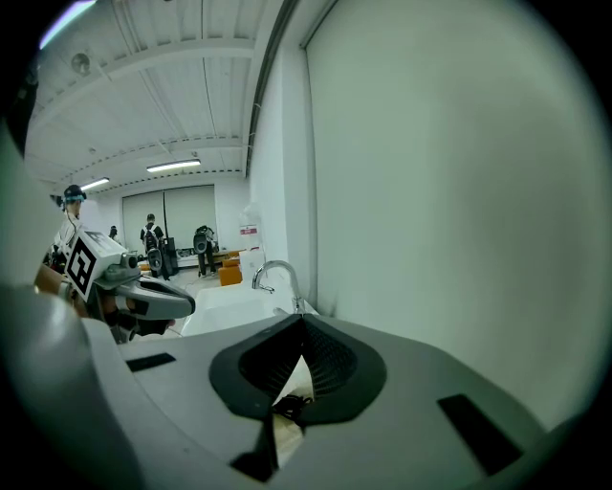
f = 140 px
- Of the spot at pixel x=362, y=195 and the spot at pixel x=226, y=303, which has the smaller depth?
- The spot at pixel x=362, y=195
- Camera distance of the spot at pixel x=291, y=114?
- 24.7 in
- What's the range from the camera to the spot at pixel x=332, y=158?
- 21.8 in
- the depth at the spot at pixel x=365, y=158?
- 15.6 in
